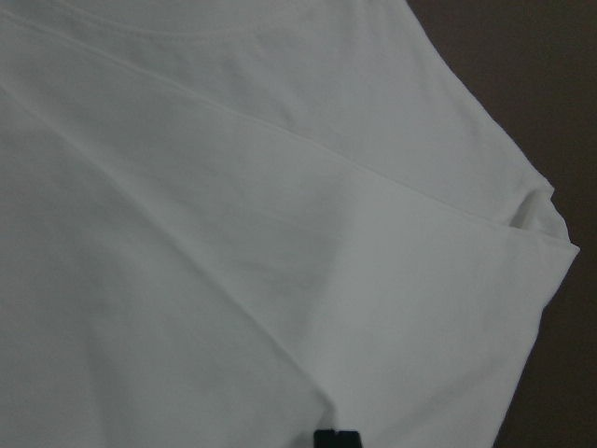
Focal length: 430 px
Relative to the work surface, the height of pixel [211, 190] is 0.0 centimetres.
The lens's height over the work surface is 19.4 centimetres.
